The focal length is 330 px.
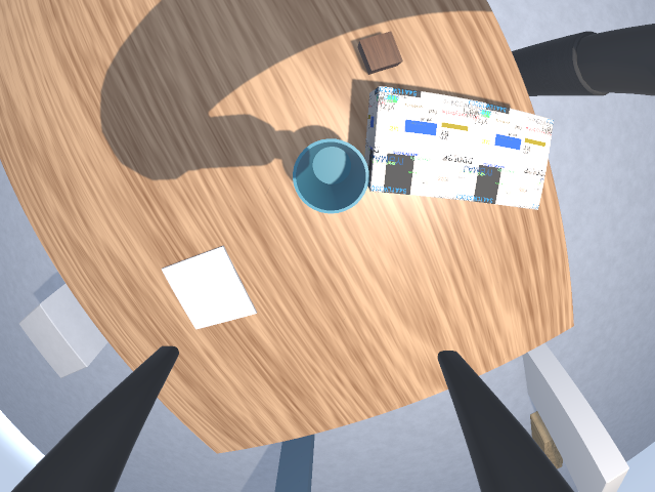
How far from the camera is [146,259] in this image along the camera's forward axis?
0.431 metres

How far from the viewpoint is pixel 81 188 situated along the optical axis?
39.2 centimetres

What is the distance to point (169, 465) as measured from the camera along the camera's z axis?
2.019 meters

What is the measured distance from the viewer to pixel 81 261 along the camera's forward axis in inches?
17.21

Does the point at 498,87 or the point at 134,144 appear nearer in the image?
the point at 498,87

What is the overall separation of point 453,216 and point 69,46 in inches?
23.09

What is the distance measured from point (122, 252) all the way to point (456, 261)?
18.69 inches

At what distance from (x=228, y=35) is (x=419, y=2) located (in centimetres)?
22.3

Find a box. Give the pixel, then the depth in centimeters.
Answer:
[455, 149], 28.1 centimeters

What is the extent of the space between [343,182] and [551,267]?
33.4cm

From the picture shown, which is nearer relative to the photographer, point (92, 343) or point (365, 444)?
point (92, 343)

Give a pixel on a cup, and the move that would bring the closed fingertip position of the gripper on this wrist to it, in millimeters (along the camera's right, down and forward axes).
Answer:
(331, 175), offset (12, -120, 266)

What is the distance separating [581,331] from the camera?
144.3 cm

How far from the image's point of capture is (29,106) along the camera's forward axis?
1.117ft

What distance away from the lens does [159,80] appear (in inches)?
13.37

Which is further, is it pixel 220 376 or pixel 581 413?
pixel 581 413

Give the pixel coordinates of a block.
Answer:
[380,52]

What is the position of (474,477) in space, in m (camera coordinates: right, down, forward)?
(1.140, 1.791, 1.980)

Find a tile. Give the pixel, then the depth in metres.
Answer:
[209,288], 0.440 metres

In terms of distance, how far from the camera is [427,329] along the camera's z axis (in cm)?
46.1

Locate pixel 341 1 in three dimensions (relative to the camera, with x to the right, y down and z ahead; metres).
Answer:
(0.016, -0.274, 0.305)
